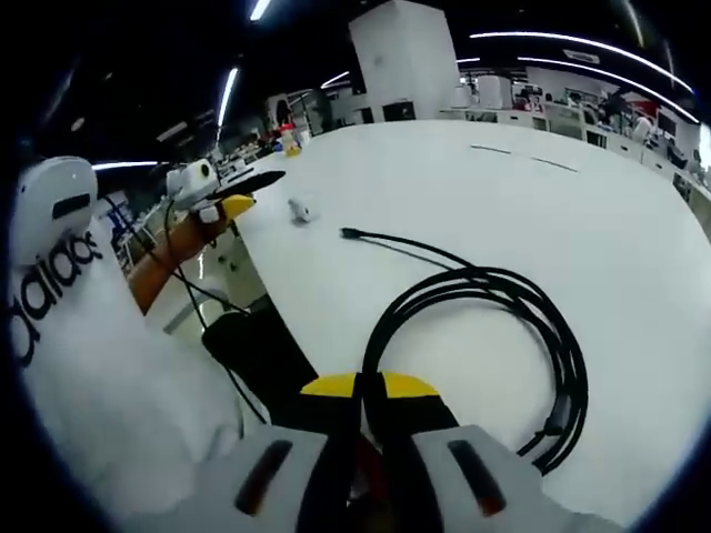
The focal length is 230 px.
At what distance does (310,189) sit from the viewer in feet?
1.567

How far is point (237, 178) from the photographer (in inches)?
42.24

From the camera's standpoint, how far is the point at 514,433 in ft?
0.285

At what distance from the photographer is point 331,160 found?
0.679m

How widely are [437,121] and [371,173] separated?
3.137 ft

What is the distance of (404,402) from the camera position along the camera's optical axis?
0.084 metres

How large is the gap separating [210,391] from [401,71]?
354.0 centimetres

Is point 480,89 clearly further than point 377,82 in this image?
No

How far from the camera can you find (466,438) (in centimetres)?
5.5

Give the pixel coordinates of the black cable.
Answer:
(489, 333)

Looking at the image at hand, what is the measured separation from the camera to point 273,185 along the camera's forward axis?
62.0 centimetres

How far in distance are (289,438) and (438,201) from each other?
31.2 centimetres

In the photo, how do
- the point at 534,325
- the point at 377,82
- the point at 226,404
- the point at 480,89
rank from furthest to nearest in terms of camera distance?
the point at 377,82 → the point at 480,89 → the point at 226,404 → the point at 534,325

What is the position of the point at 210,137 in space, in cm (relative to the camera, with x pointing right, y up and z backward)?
(-375.1, 321.6, -395.3)

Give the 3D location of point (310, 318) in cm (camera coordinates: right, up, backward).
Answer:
(-4.9, -3.9, -19.2)

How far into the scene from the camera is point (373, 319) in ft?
0.579

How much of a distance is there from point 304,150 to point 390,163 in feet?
2.740

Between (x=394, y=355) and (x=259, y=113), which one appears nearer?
(x=394, y=355)
